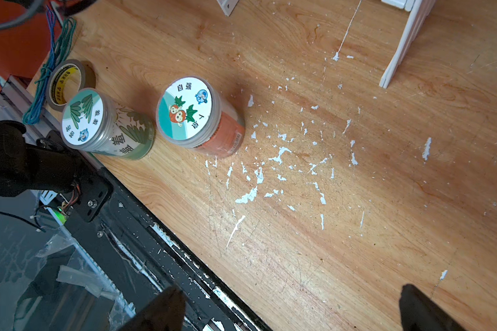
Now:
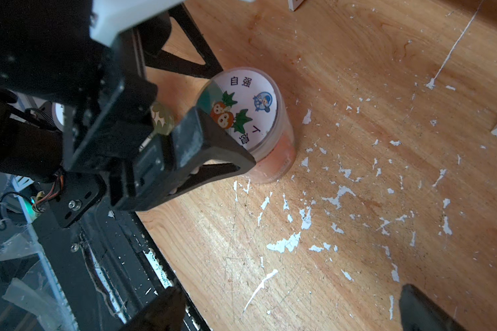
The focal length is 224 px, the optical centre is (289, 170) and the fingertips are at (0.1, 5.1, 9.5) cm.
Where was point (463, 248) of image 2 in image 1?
[365, 172]
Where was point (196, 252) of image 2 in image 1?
[187, 217]
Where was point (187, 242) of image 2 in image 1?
[179, 211]
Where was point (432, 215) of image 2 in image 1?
[343, 153]
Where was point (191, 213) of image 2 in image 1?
[179, 190]
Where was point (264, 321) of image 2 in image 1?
[241, 251]
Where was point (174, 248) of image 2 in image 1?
[171, 218]
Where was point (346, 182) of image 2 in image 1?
[284, 143]
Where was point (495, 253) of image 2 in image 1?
[385, 170]
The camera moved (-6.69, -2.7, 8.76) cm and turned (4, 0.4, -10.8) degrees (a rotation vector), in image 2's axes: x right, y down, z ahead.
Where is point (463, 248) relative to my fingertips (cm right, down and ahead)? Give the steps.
Same point in image 1: (365, 172)
Lens distortion: small
With the camera's turn undone = (365, 172) rotated by (-4, -0.4, 10.8) degrees = (360, 202)
Parallax in x = 360 − 463 = -103 px
Pixels from centre = 360 − 289 = 71 px
Depth = (focal length × move right − pixels from centre × move ahead) / parallax = (224 × (-6.69) − 71 × 8.76) / (-103) = (-1498.56 − 621.96) / (-103) = -2120.52 / (-103) = 20.6 cm
Right of the camera ≈ 16.0 cm
Down from the camera ≈ 6.7 cm
From the fingertips = (right, down, depth) − fingertips = (16.0, 6.7, 20.6) − (0.1, 5.1, 9.5) = (15.9, 1.6, 11.1) cm
Would the fingertips close on that exact spot? no
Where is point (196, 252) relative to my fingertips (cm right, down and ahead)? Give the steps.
Same point in image 1: (187, 217)
Lens distortion: small
With the camera's turn undone = (187, 217) rotated by (-4, -0.4, 10.8) degrees = (175, 213)
Parallax in y = 213 − 252 = -39 px
Pixels from centre = 213 − 170 = 43 px
Depth = (focal length × move down − pixels from centre × move ahead) / parallax = (224 × (-2.7) − 43 × 8.76) / (-39) = (-604.8 − 376.68) / (-39) = -981.48 / (-39) = 25.2 cm
Right of the camera ≈ -10.5 cm
Down from the camera ≈ 8.6 cm
From the fingertips = (right, down, depth) − fingertips = (-10.5, 8.6, 25.2) − (0.1, 5.1, 9.5) = (-10.6, 3.5, 15.7) cm
Would the fingertips close on that exact spot? no
